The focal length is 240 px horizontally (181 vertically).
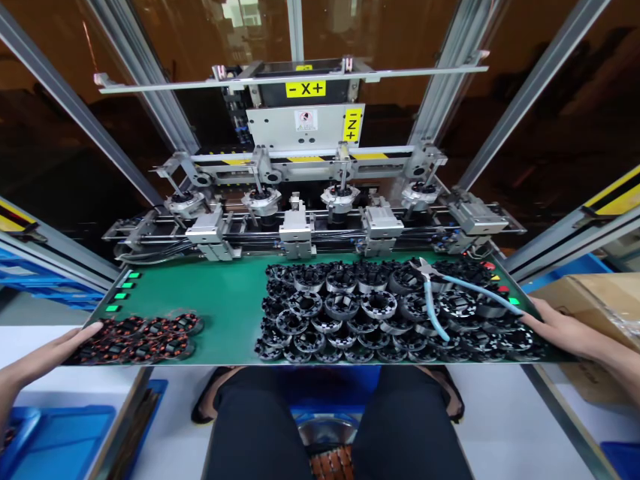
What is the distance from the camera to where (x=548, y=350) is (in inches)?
15.79

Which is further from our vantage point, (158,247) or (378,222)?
(158,247)

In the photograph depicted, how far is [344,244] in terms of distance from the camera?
0.629 metres

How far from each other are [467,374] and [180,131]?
1704mm

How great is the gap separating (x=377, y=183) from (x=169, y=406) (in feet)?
4.760

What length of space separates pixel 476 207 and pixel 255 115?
517 mm

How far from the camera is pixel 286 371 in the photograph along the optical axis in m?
1.017

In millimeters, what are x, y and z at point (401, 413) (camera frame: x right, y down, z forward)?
(159, 455, 449)

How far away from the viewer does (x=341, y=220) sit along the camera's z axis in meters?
0.623

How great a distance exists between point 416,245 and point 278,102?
537 millimetres

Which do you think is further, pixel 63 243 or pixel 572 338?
pixel 63 243

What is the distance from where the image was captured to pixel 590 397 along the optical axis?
43.9 centimetres

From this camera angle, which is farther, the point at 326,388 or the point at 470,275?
the point at 326,388

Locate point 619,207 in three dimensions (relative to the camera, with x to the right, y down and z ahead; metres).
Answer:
(0.440, -0.060, 0.391)

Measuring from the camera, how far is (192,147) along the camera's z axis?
3.460 feet

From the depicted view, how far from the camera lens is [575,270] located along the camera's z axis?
3.683 ft

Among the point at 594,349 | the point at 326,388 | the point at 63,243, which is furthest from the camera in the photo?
the point at 326,388

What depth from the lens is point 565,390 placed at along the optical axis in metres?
0.461

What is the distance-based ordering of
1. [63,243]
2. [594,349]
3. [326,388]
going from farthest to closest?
1. [326,388]
2. [63,243]
3. [594,349]

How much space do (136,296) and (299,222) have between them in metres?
0.461

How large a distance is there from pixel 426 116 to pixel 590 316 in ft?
3.349

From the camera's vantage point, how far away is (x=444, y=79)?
924mm

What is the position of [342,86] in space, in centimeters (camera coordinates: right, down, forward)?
(4.4, -41.6, 52.3)
